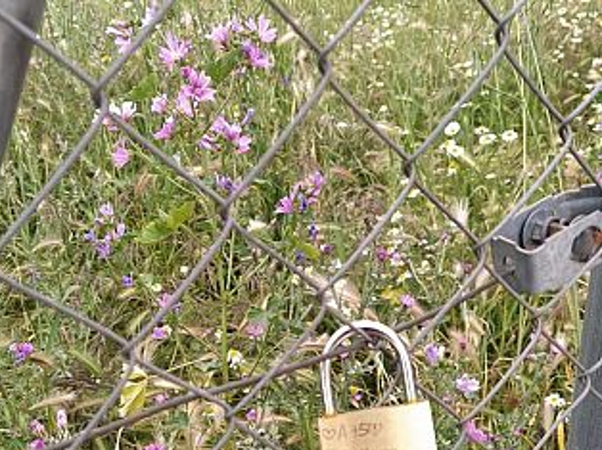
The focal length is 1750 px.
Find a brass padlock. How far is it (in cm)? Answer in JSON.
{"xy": [376, 426], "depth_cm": 60.7}
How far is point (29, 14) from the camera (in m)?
0.48
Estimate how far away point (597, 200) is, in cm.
66.7
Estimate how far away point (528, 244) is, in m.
0.65
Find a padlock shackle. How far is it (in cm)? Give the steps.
Position in the image: (372, 330)
Edges: (321, 364), (409, 353)
Apparent size = sqrt((409 - 321)**2 + (364 - 353)**2) = 89 px
Real size ~ 3.2 cm
Depth = focal length * real size / apparent size = 1750 * 3.2 / 89 = 62.9 cm
